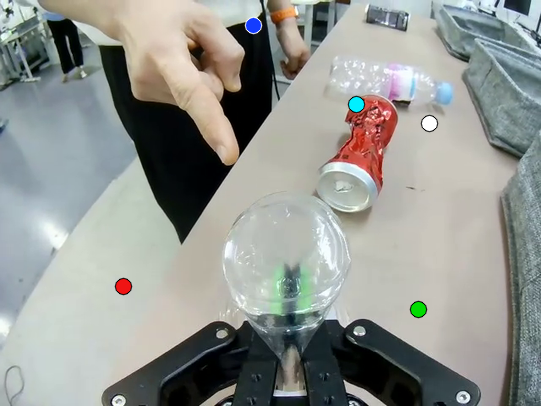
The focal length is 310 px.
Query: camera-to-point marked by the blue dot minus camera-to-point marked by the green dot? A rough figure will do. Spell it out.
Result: twenty-five centimetres
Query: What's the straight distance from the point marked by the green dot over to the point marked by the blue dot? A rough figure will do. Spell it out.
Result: forty-seven centimetres
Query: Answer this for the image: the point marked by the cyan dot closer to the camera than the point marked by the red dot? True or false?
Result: true
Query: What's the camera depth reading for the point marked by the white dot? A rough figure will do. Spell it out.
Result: thirty-five centimetres
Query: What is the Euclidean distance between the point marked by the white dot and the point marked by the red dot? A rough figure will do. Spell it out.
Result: one hundred twenty-seven centimetres
